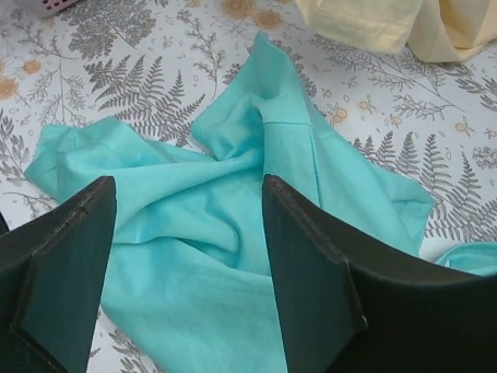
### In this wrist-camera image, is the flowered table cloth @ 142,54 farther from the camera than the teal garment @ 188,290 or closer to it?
farther

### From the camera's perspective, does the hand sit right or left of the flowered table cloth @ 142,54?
right

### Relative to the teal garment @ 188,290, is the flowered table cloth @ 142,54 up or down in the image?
up

